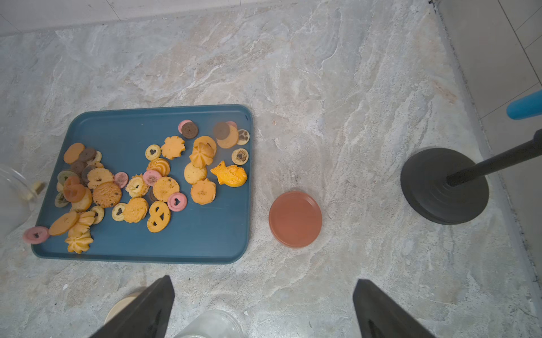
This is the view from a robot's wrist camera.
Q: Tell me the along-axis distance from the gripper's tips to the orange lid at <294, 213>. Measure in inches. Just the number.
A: 7.2
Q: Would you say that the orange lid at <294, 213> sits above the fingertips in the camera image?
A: yes
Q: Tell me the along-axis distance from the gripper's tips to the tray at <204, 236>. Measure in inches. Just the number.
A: 7.1
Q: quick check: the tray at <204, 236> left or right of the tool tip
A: left
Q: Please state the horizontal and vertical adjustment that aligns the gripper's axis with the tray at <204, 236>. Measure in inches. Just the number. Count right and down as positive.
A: (-3.9, 5.2)
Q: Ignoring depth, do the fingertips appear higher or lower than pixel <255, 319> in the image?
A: higher
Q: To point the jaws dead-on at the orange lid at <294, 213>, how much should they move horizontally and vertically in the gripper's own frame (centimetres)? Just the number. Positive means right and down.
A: (4.8, 9.1)
